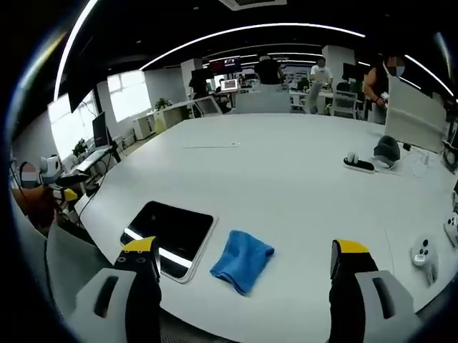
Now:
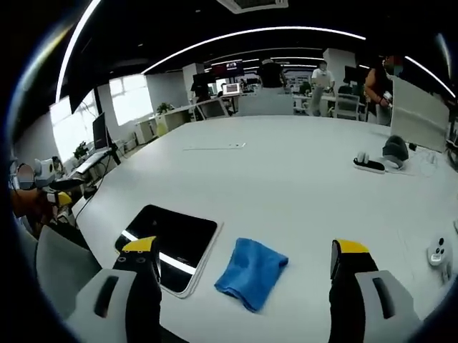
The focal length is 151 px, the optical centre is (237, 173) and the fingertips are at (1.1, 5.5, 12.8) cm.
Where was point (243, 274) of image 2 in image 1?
[234, 261]
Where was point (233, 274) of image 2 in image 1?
[226, 261]
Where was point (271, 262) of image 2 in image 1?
[259, 252]
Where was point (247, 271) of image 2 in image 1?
[238, 259]
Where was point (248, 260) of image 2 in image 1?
[239, 250]
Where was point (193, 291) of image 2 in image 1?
[192, 277]
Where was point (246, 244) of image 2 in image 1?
[238, 235]
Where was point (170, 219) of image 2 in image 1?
[170, 214]
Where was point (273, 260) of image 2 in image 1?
[261, 250]
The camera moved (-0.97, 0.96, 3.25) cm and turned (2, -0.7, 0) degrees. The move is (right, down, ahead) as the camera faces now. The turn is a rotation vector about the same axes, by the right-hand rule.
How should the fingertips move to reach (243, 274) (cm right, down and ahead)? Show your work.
Match in image 1: (234, 261)
Lens distortion: too large to triangulate
Depth ≈ 16.8 cm
Right of the camera ≈ 0.9 cm
Down from the camera ≈ 13.4 cm
Offset = (right, down, depth) - fingertips = (0.9, 13.4, 16.8) - (1.1, 5.5, 12.8) = (-0.2, 7.9, 4.0) cm
Would the fingertips close on that exact spot? no
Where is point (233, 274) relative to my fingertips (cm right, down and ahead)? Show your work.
Match in image 1: (226, 261)
Lens distortion: too large to triangulate
Depth ≈ 17.6 cm
Right of the camera ≈ -0.5 cm
Down from the camera ≈ 14.0 cm
Offset = (right, down, depth) - fingertips = (-0.5, 14.0, 17.6) - (1.1, 5.5, 12.8) = (-1.6, 8.5, 4.8) cm
Would the fingertips close on that exact spot? no
